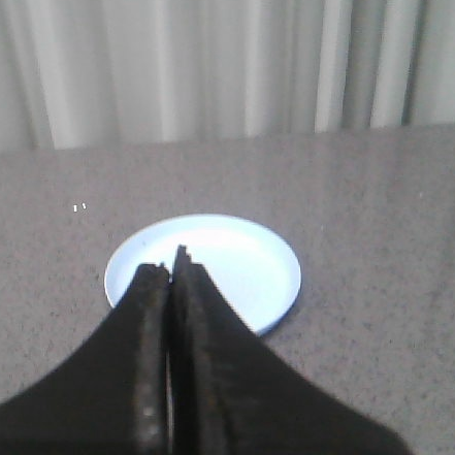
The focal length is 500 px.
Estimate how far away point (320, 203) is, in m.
0.602
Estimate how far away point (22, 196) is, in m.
0.674
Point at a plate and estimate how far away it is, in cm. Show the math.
Position in the image: (277, 268)
Edges: (116, 250), (300, 286)
Size in the image = sqrt((300 - 116)^2 + (286 - 250)^2) = 187 px
Physical size: about 18.7 cm
Distance = focal length * physical size / size in the image = 500 * 18.7 / 187 = 50.0 cm
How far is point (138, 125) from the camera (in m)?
0.782
